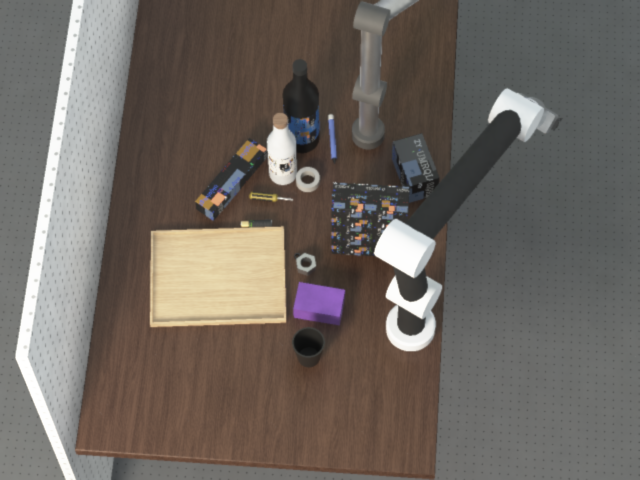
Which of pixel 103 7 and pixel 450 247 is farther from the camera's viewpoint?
pixel 450 247

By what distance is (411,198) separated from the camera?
386.1 centimetres

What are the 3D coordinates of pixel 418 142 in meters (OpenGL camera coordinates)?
(0.210, 0.208, -3.853)

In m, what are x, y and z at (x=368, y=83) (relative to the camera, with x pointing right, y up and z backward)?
(0.100, 0.321, -3.711)

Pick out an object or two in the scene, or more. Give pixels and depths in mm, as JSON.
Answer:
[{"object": "box", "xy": [415, 166], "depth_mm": 3827}, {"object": "bottle", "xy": [282, 151], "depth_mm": 3770}]

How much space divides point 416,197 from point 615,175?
37.31 inches

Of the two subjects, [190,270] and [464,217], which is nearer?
[190,270]

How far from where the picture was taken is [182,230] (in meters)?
3.836

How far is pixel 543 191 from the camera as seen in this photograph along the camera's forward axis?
15.134 feet

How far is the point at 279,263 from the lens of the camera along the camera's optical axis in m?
3.812

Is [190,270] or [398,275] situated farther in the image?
[190,270]

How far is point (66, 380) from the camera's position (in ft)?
11.779

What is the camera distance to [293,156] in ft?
12.503

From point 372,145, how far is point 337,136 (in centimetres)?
8.5

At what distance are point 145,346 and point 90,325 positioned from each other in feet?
0.557

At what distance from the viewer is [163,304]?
3.772 meters

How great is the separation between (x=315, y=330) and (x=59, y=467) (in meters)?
0.947

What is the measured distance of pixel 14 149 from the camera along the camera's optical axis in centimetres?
467.7
